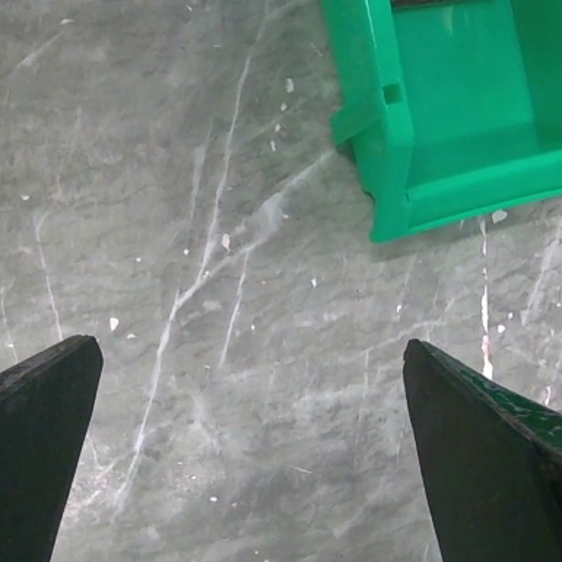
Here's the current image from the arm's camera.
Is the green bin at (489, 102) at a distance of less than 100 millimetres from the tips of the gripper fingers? no
